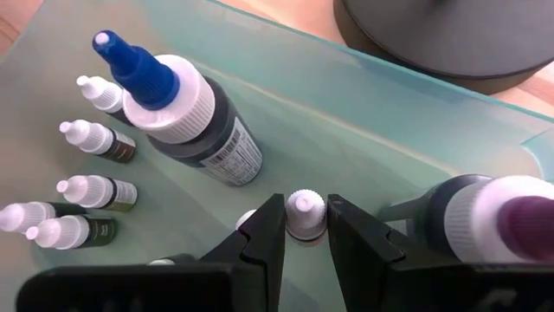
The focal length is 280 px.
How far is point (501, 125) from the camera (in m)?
0.168
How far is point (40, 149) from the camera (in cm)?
19.9
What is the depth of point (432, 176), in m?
0.165
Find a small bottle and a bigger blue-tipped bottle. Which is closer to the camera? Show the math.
Small bottle: pixel (97, 191), depth ≈ 15.0 cm
Bigger blue-tipped bottle: pixel (177, 104), depth ≈ 8.7 cm
Compare the depths: 8.7 < 15.0
Answer: bigger blue-tipped bottle
